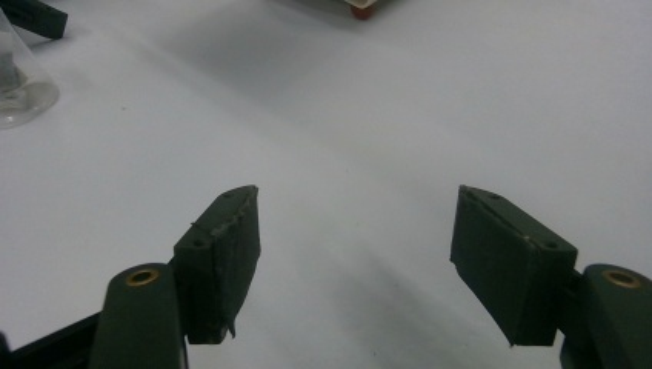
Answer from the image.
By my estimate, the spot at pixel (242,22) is 26.3 cm from the camera.
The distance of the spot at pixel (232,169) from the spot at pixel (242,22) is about 15.1 cm.
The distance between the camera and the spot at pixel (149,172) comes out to 17.5 cm.
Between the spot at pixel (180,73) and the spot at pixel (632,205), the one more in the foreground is the spot at pixel (632,205).
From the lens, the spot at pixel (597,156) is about 16.8 cm away.
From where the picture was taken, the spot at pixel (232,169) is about 17.4 cm away.
